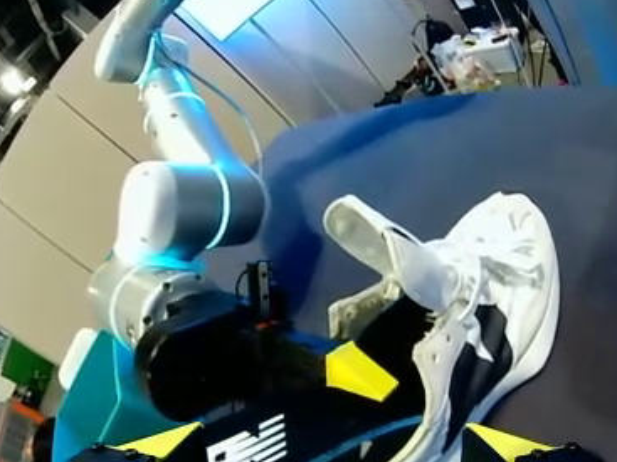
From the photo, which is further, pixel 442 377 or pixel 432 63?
pixel 432 63

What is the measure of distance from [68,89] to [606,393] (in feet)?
8.169

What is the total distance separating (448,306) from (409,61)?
2958 mm

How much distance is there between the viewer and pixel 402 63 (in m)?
2.611

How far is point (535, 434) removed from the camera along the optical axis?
0.569ft

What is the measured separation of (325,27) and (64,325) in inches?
108.98

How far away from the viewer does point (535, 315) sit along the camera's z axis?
0.191m

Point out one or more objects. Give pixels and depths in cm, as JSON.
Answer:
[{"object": "shoe", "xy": [490, 304], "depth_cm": 19.3}, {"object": "insole", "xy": [246, 456], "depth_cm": 13.0}]

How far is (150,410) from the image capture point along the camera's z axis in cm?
33.9

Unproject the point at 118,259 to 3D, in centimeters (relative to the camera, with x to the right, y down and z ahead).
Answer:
(-19.3, 2.1, 32.5)

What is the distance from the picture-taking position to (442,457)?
173mm

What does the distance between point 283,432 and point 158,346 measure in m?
0.097

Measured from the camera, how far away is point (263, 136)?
88.84 inches

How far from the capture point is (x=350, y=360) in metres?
0.188

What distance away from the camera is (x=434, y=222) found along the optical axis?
383 mm

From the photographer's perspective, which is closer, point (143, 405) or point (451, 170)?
point (143, 405)

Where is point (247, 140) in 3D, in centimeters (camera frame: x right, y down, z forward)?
(-38.7, -58.7, 221.0)

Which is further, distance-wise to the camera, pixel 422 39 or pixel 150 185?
pixel 422 39
